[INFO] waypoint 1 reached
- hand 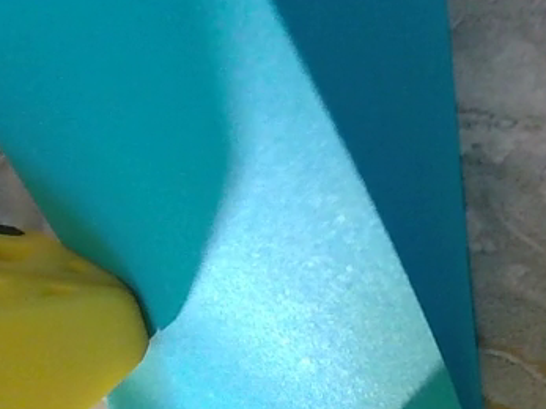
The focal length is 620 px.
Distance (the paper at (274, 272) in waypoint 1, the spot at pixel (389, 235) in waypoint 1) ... 0.9 inches.
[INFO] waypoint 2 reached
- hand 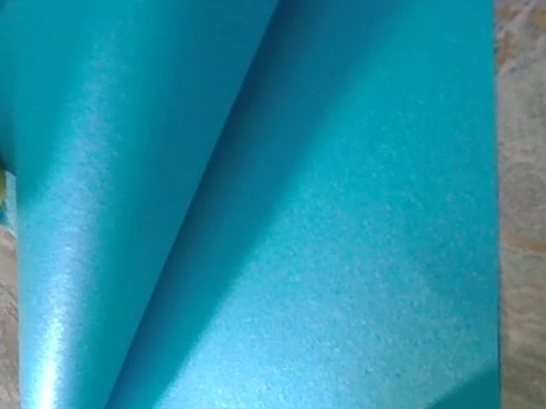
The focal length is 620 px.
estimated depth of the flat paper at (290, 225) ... 3.3 inches.
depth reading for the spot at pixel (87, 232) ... 3.8 inches.
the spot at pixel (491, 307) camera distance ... 2.6 inches.
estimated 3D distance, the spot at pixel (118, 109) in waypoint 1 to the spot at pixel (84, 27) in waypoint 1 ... 0.6 inches.
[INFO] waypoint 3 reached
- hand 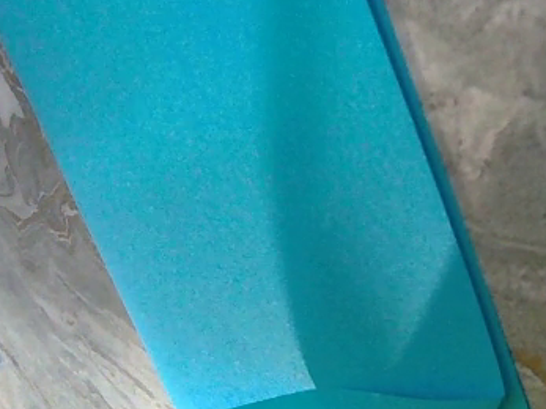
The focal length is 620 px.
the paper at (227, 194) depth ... 3.7 inches.
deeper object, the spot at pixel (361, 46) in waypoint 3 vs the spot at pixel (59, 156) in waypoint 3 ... The spot at pixel (59, 156) in waypoint 3.
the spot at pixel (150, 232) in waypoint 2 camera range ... 3.7 inches.
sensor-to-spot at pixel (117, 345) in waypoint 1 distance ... 4.7 inches.
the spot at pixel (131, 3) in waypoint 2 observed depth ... 2.9 inches.
